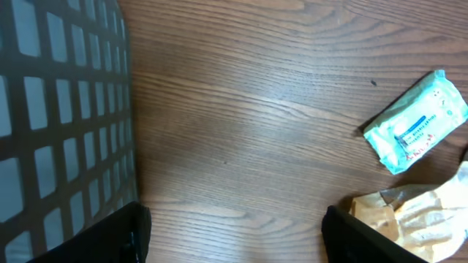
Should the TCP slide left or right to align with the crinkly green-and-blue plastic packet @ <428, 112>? Right
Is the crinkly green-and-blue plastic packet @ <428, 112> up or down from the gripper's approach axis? Down
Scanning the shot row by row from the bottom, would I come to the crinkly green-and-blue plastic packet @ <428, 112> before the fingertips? No
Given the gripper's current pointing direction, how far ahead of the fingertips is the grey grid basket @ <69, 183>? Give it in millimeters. 50 mm
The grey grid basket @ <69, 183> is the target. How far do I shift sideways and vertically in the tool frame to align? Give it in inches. 4.2 in left; 0.9 in down
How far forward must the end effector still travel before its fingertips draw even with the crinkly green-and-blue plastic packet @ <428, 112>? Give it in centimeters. 20.1 cm
